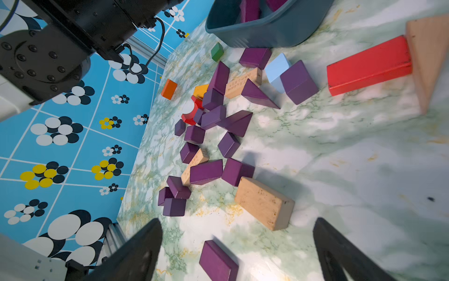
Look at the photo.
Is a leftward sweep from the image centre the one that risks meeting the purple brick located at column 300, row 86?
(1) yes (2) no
(2) no
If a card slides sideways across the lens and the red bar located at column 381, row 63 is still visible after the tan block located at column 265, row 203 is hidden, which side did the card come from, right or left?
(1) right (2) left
(2) left
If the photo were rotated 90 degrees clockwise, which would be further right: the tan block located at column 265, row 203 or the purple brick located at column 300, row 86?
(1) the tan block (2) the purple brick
(2) the purple brick
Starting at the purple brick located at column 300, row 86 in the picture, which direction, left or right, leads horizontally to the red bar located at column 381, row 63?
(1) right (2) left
(1) right
